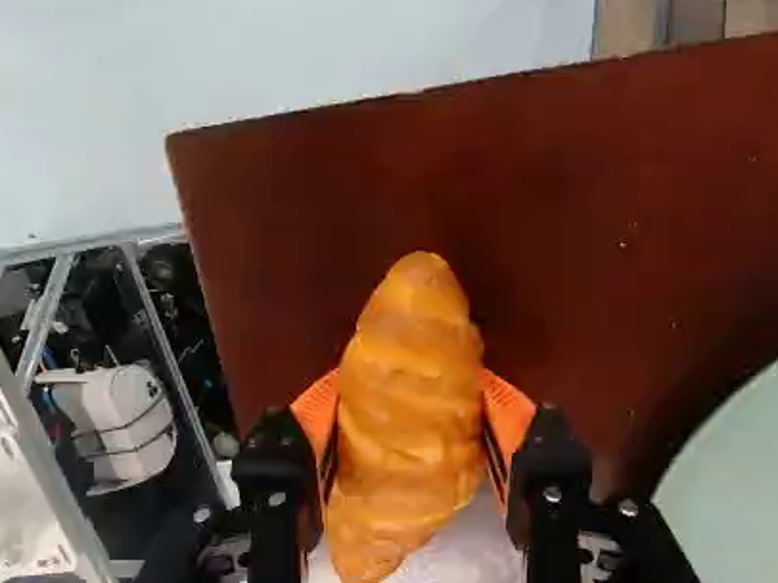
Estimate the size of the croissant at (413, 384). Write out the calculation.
Physical size ≈ 12.3 cm
Opposite edges: (397, 566), (426, 253)
Apparent size = sqrt((426 - 397)^2 + (566 - 253)^2) = 314 px
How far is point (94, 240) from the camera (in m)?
0.622
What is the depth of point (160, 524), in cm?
71.7
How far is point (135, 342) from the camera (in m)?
0.704
